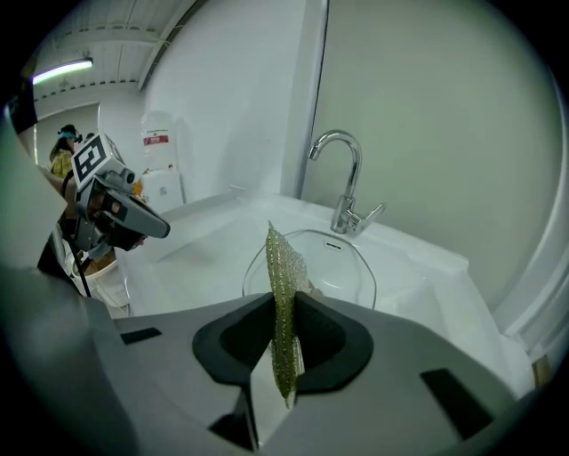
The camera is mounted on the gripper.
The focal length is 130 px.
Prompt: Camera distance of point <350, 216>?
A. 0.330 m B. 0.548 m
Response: A

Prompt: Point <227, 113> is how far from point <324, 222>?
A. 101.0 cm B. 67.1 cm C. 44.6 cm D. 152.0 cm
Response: B

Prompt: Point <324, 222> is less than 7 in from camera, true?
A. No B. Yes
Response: A

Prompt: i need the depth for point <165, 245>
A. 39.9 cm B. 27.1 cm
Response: B

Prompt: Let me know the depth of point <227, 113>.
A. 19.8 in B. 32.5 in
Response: A

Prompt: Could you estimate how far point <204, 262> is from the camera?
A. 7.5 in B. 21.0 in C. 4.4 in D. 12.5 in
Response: D

